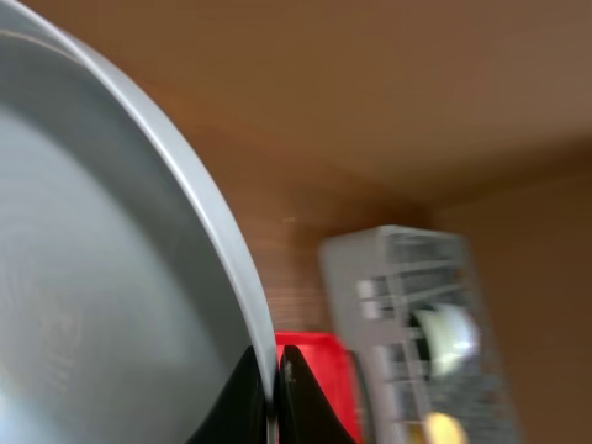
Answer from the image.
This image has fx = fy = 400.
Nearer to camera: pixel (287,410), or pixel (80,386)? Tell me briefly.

Pixel (287,410) is closest.

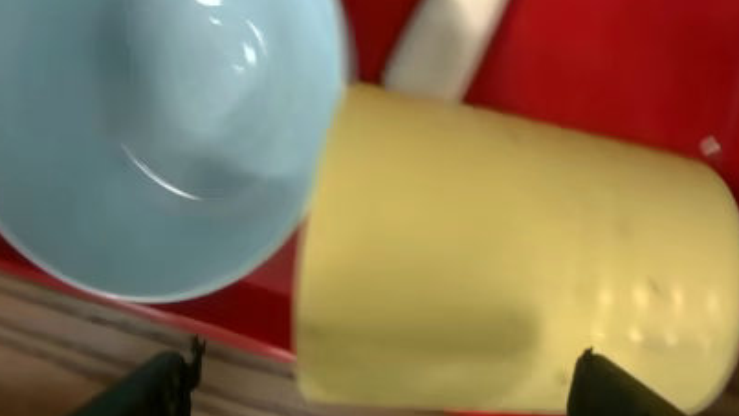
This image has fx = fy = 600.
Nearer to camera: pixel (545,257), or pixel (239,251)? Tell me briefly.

Pixel (545,257) is closest.

